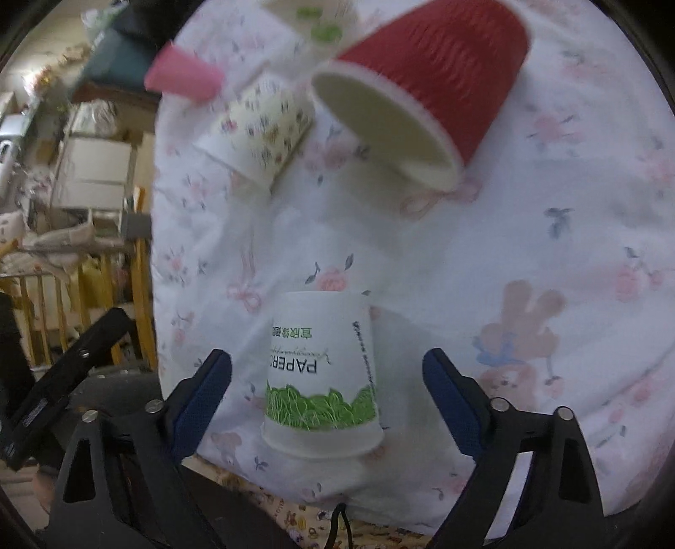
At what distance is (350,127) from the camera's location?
5.35 inches

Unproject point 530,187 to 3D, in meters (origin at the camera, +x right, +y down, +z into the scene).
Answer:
(0.109, -0.050, 0.101)

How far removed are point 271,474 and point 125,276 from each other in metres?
2.074

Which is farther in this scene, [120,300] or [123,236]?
[120,300]

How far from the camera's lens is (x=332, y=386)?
11.1 cm

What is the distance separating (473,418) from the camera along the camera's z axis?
64mm

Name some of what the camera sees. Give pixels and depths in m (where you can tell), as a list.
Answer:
- patterned cup (259,126): 0.135 m
- green leaf band (321,411)
- red ribbed cup (426,93): 0.065 m
- bed (527,236): 0.105 m

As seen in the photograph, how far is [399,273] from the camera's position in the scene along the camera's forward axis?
5.73 inches

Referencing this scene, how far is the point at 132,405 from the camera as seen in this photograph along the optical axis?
26.9 centimetres

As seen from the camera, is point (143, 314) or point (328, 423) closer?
point (328, 423)

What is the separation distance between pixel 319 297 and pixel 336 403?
51 millimetres

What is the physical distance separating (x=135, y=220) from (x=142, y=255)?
0.691 ft

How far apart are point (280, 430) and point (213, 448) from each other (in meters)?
0.201

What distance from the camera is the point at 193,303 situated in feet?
0.795

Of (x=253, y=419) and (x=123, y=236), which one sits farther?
(x=123, y=236)

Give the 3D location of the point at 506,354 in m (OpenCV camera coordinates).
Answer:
(0.096, 0.039, 0.110)

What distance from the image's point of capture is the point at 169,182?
0.265m

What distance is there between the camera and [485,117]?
0.258 feet
